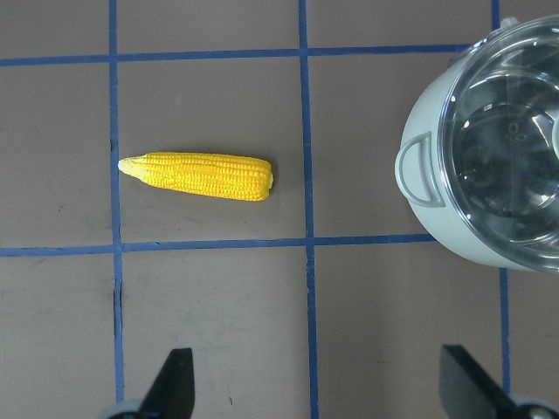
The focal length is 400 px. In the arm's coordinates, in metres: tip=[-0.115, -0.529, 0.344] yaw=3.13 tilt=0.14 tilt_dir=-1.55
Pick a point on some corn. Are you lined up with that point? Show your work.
Corn: pixel (241, 178)
Where the gripper would land: (293, 265)
Offset right in the picture ≈ -0.058 m
Offset up in the picture ≈ 0.103 m
Picture right, in the arm's axes = (cos(yaw), sin(yaw)) = (cos(3.13), sin(3.13)) = (-1.000, 0.012)
Picture up, in the arm's axes = (-sin(yaw), cos(yaw)) = (-0.012, -1.000)
Move = offset right × picture right + offset up × picture up = -0.058 × (-1.000, 0.012) + 0.103 × (-0.012, -1.000) = (0.057, -0.104) m
Target = tip + move = (-0.115, -0.529) + (0.057, -0.104) = (-0.058, -0.633) m
Distance to move = √(0.057² + (-0.104)²) = 0.119 m
Lined up (within 0.02 m)? 0.119 ≥ 0.02, so no
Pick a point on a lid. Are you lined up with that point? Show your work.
Lid: pixel (500, 117)
Where the gripper would land: (293, 265)
Offset right in the picture ≈ 0.235 m
Offset up in the picture ≈ 0.170 m
Picture right, in the arm's axes = (cos(yaw), sin(yaw)) = (cos(3.13), sin(3.13)) = (-1.000, 0.012)
Picture up, in the arm's axes = (-sin(yaw), cos(yaw)) = (-0.012, -1.000)
Move = offset right × picture right + offset up × picture up = 0.235 × (-1.000, 0.012) + 0.170 × (-0.012, -1.000) = (-0.237, -0.167) m
Target = tip + move = (-0.115, -0.529) + (-0.237, -0.167) = (-0.352, -0.696) m
Distance to move = √((-0.237)² + (-0.167)²) = 0.290 m
Lined up (within 0.02 m)? 0.290 ≥ 0.02, so no
